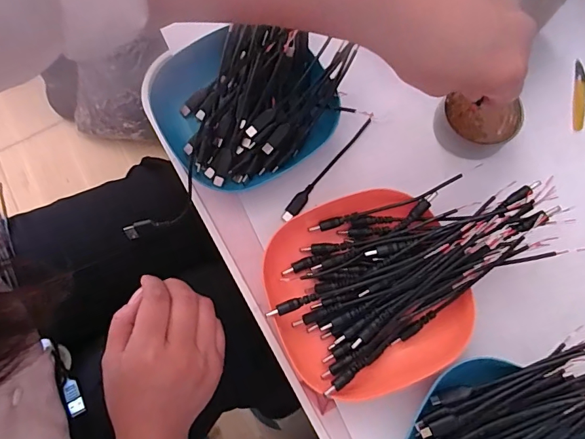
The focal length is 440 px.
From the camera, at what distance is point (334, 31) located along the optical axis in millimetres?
261

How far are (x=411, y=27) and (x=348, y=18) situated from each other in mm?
37

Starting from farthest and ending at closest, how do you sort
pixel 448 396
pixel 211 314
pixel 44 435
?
pixel 211 314 → pixel 448 396 → pixel 44 435

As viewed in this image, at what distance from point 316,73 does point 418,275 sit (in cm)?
18.0

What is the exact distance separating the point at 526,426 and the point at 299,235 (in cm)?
20.6

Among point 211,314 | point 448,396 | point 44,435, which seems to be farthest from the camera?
point 211,314

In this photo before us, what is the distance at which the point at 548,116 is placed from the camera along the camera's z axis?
0.383 m

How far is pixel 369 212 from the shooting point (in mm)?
341

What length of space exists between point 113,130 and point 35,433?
2.327ft

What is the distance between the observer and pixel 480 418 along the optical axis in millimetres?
302

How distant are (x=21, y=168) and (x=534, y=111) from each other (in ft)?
3.176

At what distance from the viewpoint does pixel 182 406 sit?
1.045 feet

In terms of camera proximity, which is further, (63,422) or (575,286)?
(575,286)

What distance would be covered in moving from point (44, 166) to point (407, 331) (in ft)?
2.944

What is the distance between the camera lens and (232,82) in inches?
14.46

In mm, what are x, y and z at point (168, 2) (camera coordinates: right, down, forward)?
(-73, -127, 256)

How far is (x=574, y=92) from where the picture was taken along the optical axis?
0.388 meters

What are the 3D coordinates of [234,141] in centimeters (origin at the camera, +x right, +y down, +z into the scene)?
(-4.8, -6.4, 36.0)

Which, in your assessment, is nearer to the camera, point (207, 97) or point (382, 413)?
point (382, 413)

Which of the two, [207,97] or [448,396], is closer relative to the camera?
[448,396]

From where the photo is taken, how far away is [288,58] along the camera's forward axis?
0.362m

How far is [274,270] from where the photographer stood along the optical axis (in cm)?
33.4

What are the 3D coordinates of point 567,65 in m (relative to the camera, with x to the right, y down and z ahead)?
(0.244, -0.137, 0.392)
